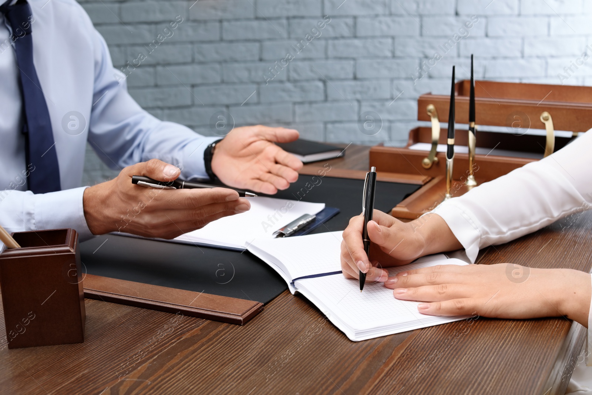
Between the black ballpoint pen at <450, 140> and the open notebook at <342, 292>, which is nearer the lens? It's the open notebook.
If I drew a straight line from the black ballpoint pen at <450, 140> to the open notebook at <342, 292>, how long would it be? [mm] 382 mm or so.
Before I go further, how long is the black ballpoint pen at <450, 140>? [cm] About 19.4 cm, I think.
